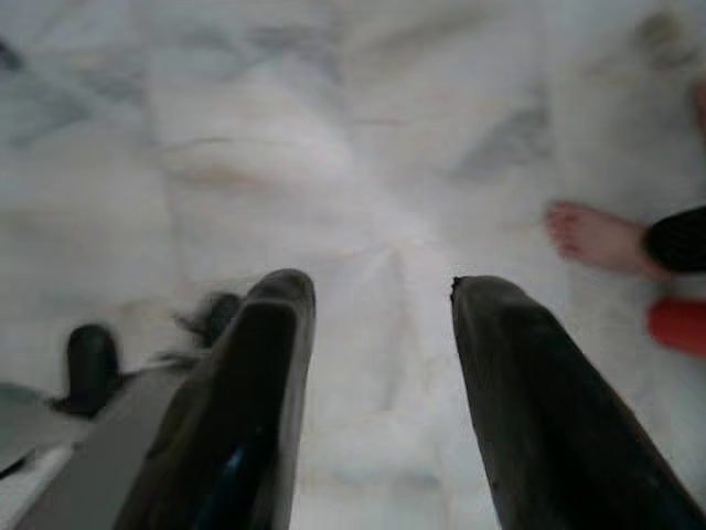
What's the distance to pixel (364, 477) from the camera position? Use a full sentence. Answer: The z-distance from the camera to pixel (364, 477) is 26 inches.
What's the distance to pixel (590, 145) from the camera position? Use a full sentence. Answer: The z-distance from the camera to pixel (590, 145) is 33 inches.
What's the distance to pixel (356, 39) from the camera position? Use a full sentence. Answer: The z-distance from the camera to pixel (356, 39) is 26 inches.
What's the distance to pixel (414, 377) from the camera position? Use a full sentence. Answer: The z-distance from the camera to pixel (414, 377) is 26 inches.
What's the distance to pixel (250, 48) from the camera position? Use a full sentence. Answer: The z-distance from the camera to pixel (250, 48) is 25 inches.
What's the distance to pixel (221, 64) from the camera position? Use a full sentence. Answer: The z-distance from the camera to pixel (221, 64) is 25 inches.
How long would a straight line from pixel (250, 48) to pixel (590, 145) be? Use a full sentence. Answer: The direct distance between pixel (250, 48) and pixel (590, 145) works out to 25 inches.
